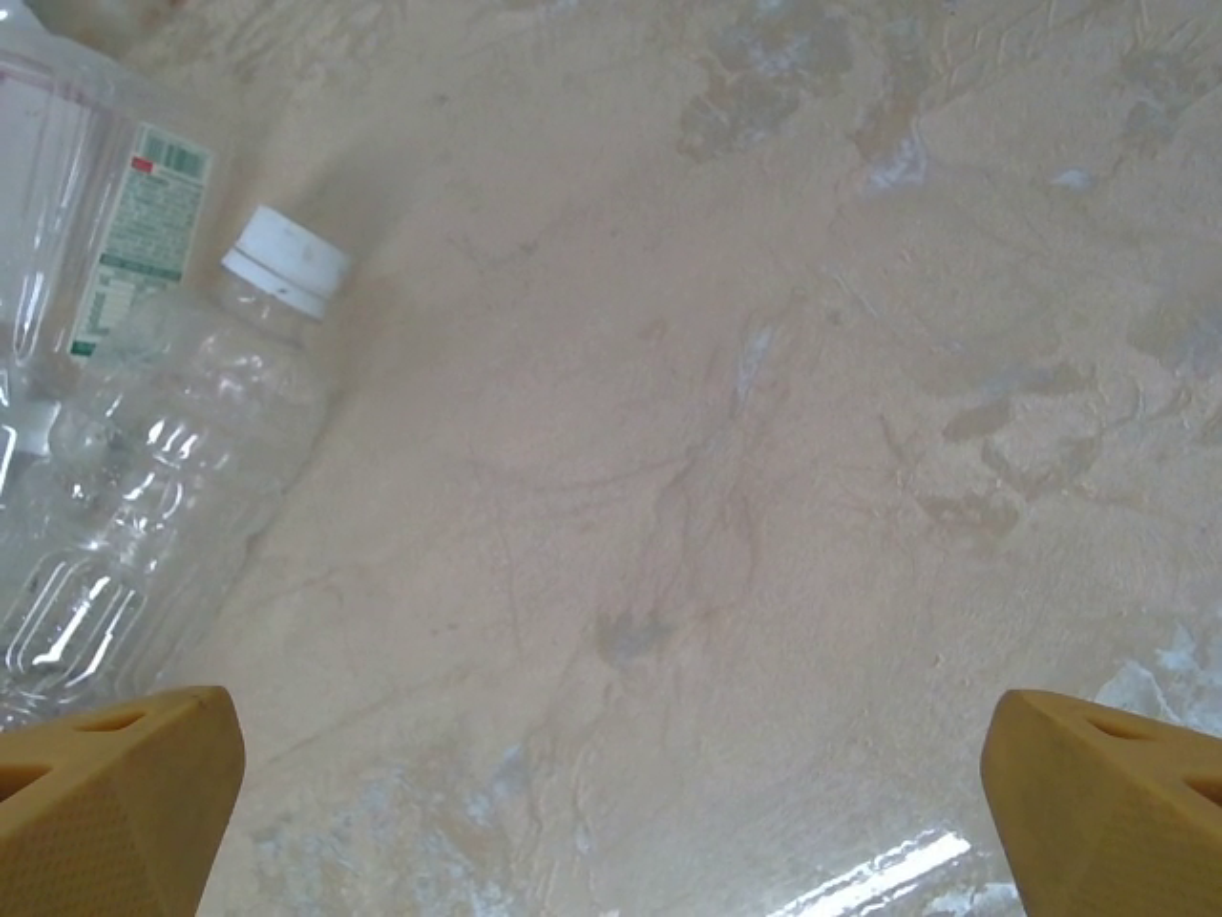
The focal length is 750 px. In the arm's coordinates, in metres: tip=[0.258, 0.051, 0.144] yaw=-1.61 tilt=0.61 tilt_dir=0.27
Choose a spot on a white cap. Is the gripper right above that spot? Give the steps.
White cap: pixel (277, 256)
Going straight down, the gripper lands at: (708, 615)
Gap right in the picture ≈ -0.114 m
Gap up in the picture ≈ 0.101 m
Picture right, in the arm's axes = (cos(yaw), sin(yaw)) = (cos(-1.61), sin(-1.61)) = (-0.039, -0.999)
Picture up, in the arm's axes = (-sin(yaw), cos(yaw)) = (0.999, -0.039)
Move = gap right × picture right + gap up × picture up = -0.114 × (-0.039, -0.999) + 0.101 × (0.999, -0.039) = (0.105, 0.110) m
New position = tip + move = (0.258, 0.051) + (0.105, 0.110) = (0.363, 0.161) m
Length of the move = √(0.105² + 0.110²) = 0.152 m
Lined up (within 0.02 m)? 0.152 ≥ 0.02, so no
